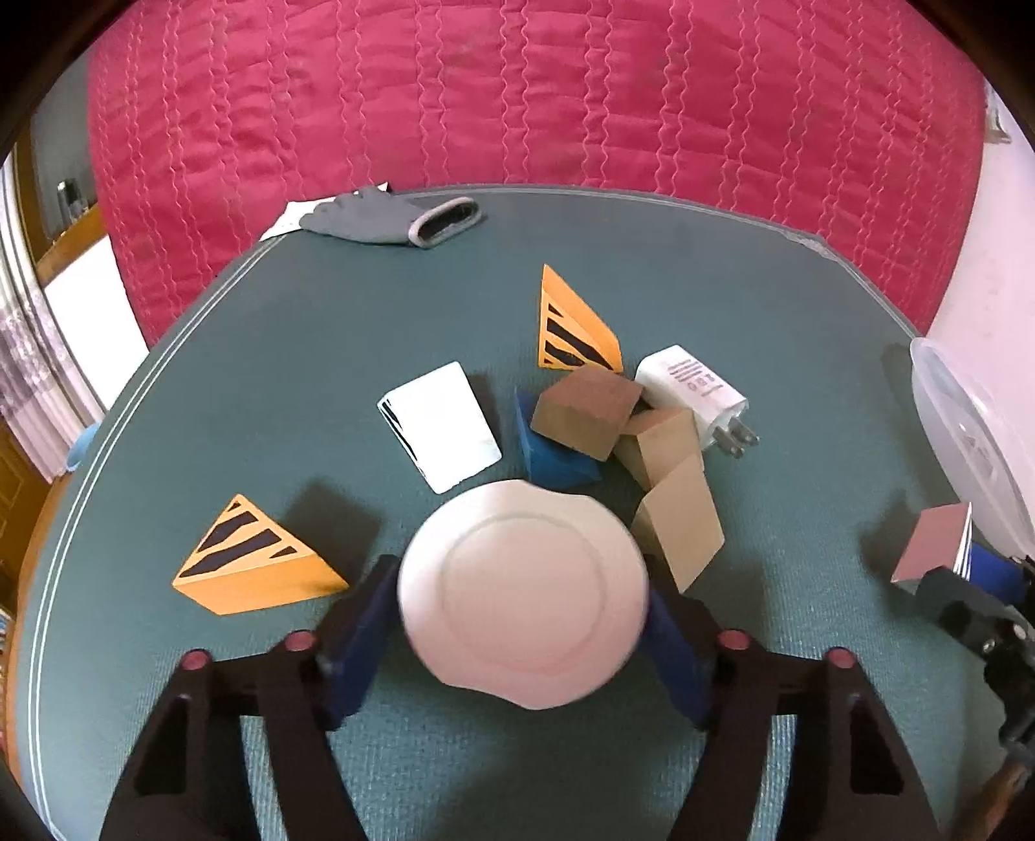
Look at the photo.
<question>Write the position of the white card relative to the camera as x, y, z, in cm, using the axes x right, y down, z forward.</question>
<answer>(-2.7, -1.1, 14.0)</answer>
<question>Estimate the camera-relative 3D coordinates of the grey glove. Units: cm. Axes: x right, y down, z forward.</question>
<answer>(-10.7, -20.3, 28.6)</answer>
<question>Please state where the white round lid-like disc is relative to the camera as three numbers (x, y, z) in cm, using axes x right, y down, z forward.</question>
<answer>(0.1, 3.6, 9.8)</answer>
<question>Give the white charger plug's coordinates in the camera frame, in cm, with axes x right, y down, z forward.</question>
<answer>(6.9, -2.6, 14.9)</answer>
